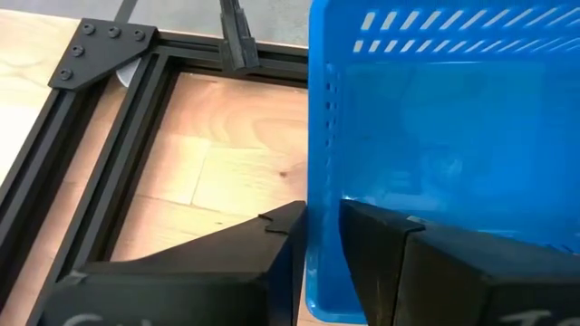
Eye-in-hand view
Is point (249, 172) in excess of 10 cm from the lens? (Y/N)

Y

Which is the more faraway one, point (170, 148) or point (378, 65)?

Point (170, 148)

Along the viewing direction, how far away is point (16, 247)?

Roughly 17.9 cm

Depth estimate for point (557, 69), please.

Roughly 17.2 cm

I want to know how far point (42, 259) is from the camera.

Roughly 18.4 cm

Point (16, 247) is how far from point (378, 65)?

Roughly 24.7 cm

